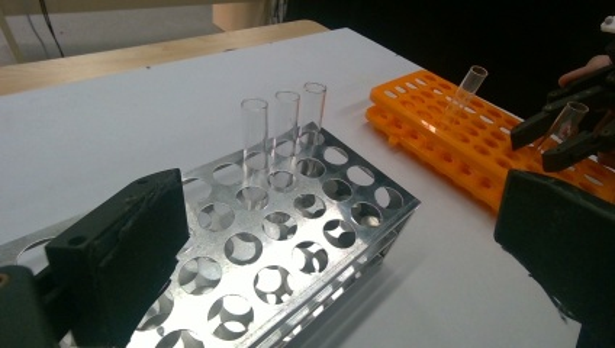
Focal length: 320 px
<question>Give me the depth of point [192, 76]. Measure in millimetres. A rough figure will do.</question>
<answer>400</answer>
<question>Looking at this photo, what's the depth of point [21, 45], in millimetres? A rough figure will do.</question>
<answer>1203</answer>
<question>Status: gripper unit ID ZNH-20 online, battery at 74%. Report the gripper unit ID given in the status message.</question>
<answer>ZNH-20</answer>
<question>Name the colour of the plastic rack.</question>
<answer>Orange</answer>
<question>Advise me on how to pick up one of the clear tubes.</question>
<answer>Grip it gently near the top and lift it straight up out of its hole.</answer>
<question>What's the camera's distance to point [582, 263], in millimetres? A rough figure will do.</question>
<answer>66</answer>
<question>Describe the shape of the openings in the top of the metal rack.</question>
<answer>Round</answer>
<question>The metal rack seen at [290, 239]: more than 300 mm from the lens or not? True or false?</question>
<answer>false</answer>
